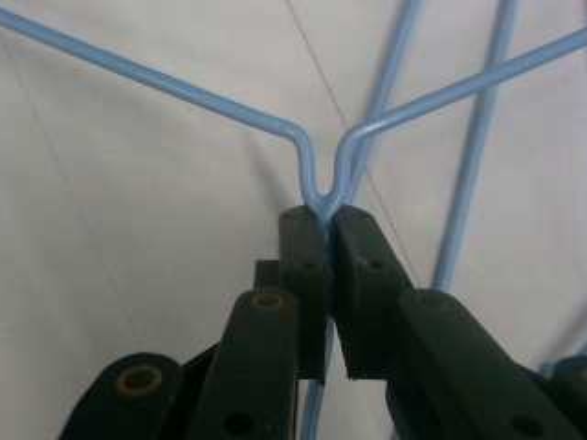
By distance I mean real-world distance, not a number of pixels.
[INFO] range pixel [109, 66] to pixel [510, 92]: 135 millimeters.
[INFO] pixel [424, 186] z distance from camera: 135 millimeters.
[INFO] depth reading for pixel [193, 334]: 130 millimeters.
